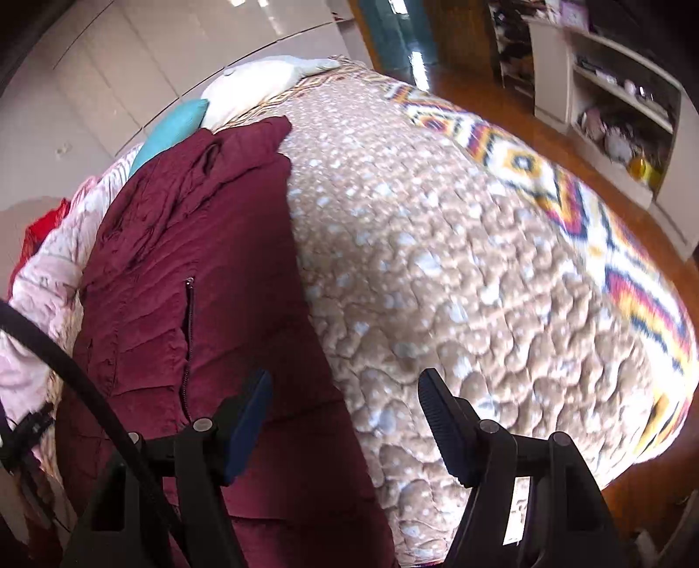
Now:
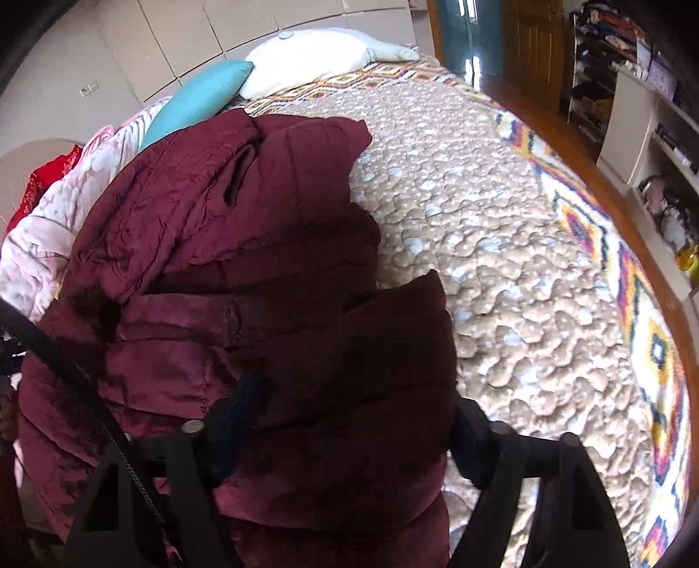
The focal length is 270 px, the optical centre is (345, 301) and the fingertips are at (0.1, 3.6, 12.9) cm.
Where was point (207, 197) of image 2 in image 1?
[191, 173]
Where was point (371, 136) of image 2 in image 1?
[293, 129]
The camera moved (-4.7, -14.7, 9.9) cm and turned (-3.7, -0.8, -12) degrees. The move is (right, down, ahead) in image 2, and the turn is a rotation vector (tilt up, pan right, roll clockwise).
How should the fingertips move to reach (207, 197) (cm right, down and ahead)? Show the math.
Same point in image 1: (191, 173)
Lens distortion: too large to triangulate
Estimated depth: about 18.2 cm
Right of the camera: about -10.9 cm
Down from the camera: about -8.3 cm
Offset = (right, down, depth) - fingertips = (-10.9, -8.3, 18.2) - (0.1, 3.6, 12.9) = (-11.0, -11.9, 5.3) cm
Between the fingers? no
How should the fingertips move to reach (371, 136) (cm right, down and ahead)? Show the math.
Same point in image 1: (293, 129)
Lens distortion: too large to triangulate
Estimated depth: about 25.5 cm
Right of the camera: about 3.0 cm
Down from the camera: about -18.1 cm
Offset = (right, down, depth) - fingertips = (3.0, -18.1, 25.5) - (0.1, 3.6, 12.9) = (2.9, -21.7, 12.6) cm
Between the fingers? no
